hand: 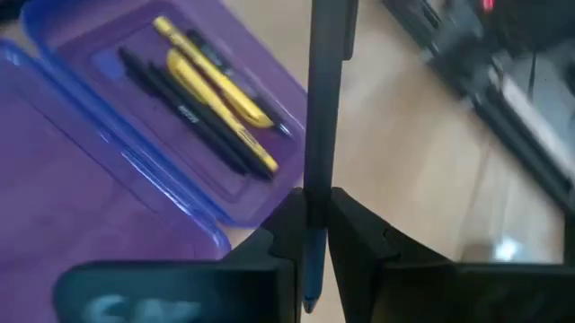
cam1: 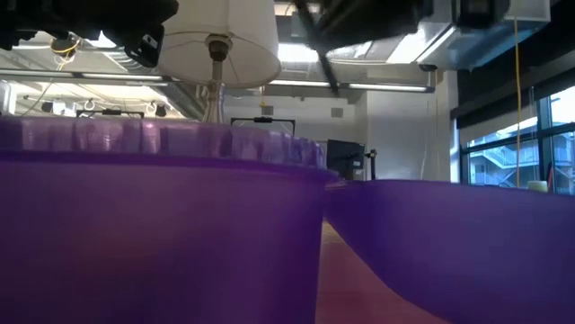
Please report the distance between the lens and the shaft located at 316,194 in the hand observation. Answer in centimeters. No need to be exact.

10 cm

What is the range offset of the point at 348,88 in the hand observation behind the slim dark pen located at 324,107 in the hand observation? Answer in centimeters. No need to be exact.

26 cm

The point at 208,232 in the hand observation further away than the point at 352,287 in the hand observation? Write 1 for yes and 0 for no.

1

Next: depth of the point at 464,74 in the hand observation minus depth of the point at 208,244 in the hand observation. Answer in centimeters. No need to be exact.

24 cm

